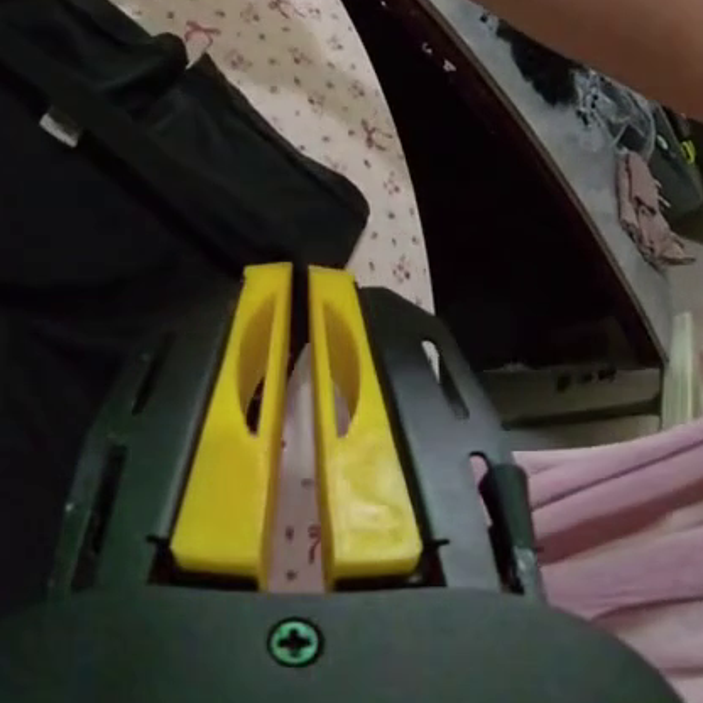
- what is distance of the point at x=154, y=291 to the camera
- 23 centimetres
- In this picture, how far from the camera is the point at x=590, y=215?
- 56 centimetres
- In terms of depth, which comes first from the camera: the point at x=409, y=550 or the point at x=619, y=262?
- the point at x=409, y=550
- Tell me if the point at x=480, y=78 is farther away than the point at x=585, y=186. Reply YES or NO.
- NO
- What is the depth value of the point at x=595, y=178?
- 60 centimetres
